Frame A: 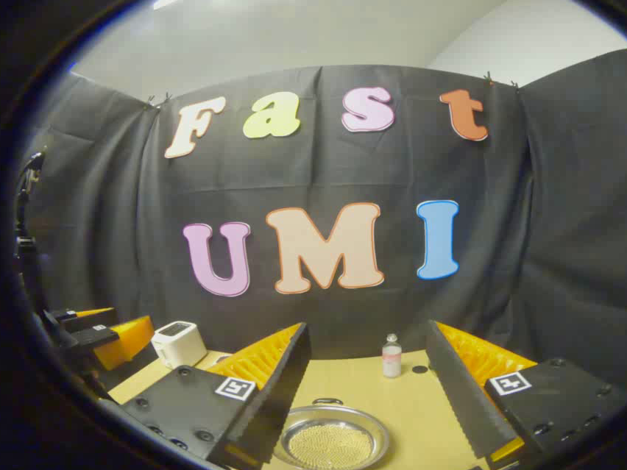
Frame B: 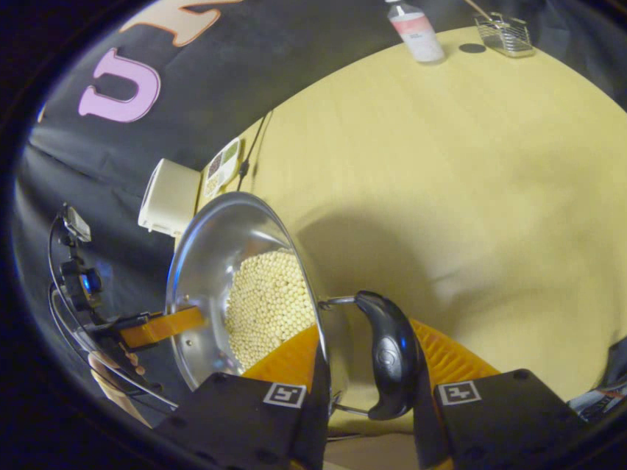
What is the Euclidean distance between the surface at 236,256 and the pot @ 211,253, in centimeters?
3.5 cm

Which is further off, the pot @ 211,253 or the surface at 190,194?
the surface at 190,194

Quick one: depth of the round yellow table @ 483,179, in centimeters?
20.8 cm

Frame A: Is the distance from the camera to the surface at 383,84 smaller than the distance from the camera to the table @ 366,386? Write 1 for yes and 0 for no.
0

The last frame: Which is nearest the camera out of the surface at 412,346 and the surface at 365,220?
the surface at 412,346

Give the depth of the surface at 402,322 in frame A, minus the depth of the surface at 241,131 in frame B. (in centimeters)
15.7 cm

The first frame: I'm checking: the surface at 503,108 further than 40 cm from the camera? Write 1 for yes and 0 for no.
1

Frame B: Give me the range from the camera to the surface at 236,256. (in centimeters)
27.5 cm

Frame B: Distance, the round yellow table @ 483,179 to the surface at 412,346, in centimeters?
22.7 cm

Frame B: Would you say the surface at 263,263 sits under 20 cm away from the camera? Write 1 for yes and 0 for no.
0

